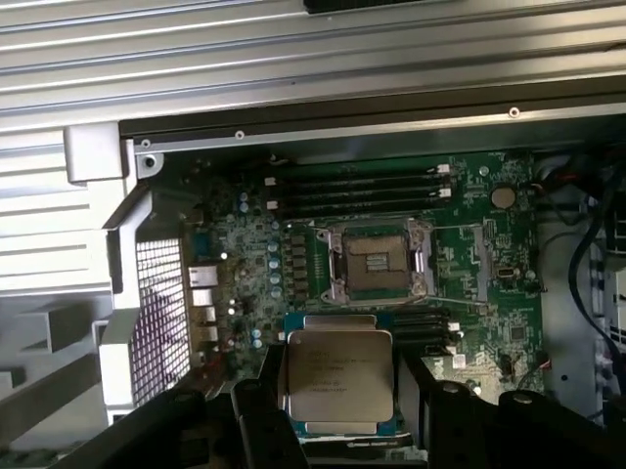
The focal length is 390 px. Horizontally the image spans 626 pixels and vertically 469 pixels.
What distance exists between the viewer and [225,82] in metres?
0.379

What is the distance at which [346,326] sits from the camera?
0.472 feet

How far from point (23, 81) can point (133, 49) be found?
11.6 centimetres

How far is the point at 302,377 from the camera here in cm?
14.0

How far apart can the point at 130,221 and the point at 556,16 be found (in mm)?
410

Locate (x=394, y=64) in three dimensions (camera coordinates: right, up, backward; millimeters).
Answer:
(79, 167, -368)

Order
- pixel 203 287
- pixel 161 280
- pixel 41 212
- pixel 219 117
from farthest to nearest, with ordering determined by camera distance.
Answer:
pixel 41 212 > pixel 203 287 > pixel 161 280 > pixel 219 117

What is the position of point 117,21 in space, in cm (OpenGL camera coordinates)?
(-19.6, 21.9, -38.4)

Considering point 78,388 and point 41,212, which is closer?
point 78,388

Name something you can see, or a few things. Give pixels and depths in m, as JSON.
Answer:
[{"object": "socket", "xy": [380, 262], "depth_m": 0.344}, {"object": "cpu", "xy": [339, 379], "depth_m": 0.139}, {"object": "green motherboard", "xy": [489, 283], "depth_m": 0.345}, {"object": "computer case", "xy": [323, 132], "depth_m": 0.197}]

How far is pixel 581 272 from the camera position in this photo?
1.156 ft

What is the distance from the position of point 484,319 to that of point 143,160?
307 millimetres

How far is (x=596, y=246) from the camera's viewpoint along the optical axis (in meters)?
0.347

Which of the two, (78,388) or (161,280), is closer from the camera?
(161,280)

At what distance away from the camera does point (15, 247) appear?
1.259 ft

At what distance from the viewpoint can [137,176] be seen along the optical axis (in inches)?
8.10

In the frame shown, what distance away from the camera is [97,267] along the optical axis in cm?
22.1

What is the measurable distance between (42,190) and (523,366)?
19.34 inches
